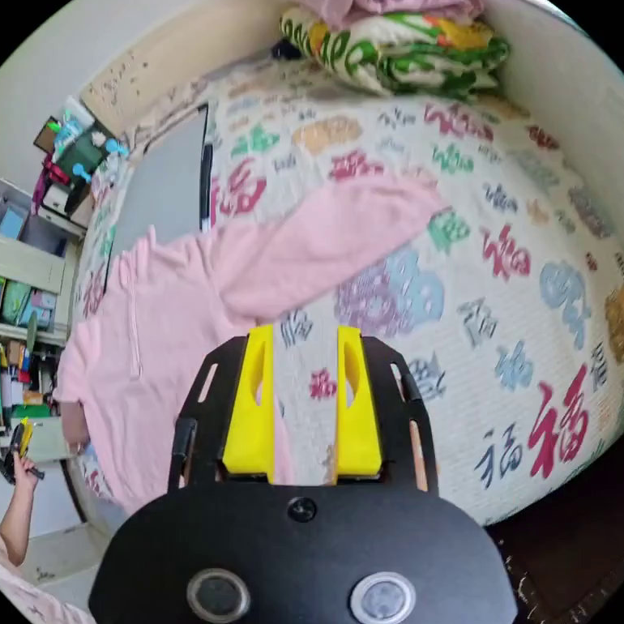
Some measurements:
farther from camera: the spot at <502, 301> than the spot at <334, 495>? True or false? Answer: True.
farther from camera: the spot at <465, 430> than the spot at <389, 219>? True or false? Answer: False.
How far would I have to move to get from the spot at <465, 430> to the spot at <389, 219> in a straight line? Answer: It's about 0.323 m.
